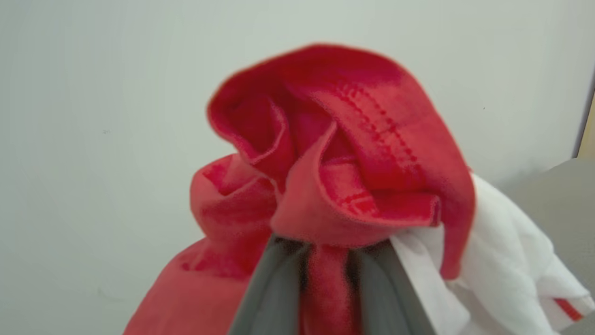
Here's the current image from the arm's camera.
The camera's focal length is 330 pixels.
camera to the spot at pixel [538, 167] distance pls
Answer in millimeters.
It's about 1132 millimeters away.
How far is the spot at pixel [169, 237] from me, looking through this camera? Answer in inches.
It's about 21.4 inches away.
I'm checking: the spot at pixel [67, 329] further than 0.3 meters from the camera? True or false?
True
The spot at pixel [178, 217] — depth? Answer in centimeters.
That's 54.5 centimeters.
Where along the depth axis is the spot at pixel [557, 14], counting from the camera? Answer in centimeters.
That's 99.2 centimeters.
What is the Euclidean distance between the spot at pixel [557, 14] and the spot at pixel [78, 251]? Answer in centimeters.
The distance is about 140.2 centimeters.
